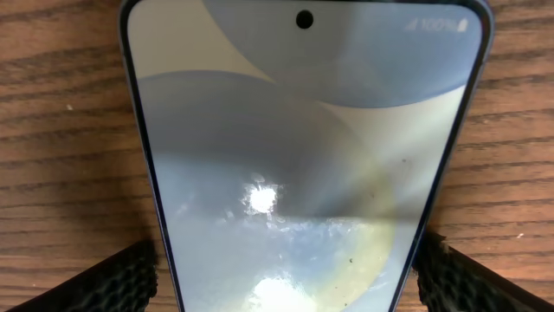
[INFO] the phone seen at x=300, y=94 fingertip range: 5.8 centimetres
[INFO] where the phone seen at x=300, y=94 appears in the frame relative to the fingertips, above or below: above
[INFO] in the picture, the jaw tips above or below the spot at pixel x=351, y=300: above
